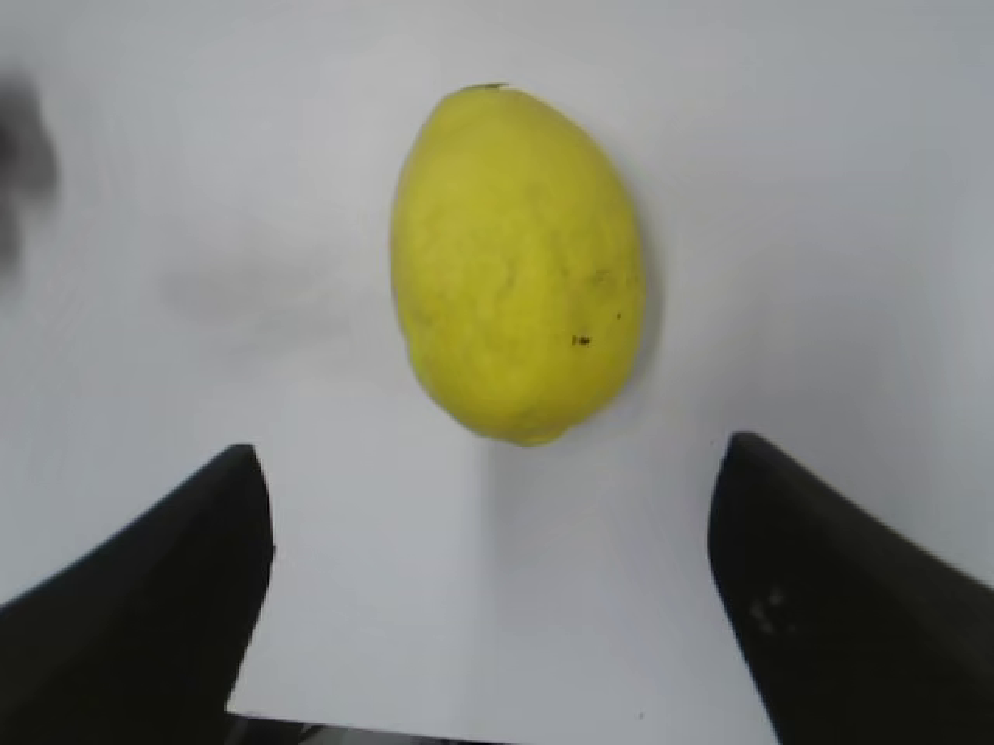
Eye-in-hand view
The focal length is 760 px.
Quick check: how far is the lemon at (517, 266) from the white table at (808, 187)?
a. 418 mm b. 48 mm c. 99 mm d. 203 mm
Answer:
c.
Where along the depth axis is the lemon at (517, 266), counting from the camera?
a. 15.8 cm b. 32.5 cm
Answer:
a.
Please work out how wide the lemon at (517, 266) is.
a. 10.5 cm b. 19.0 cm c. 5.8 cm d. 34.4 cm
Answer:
c.
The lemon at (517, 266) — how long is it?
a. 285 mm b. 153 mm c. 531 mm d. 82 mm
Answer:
d.
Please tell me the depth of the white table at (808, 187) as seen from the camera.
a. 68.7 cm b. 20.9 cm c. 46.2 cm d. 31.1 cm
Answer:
b.
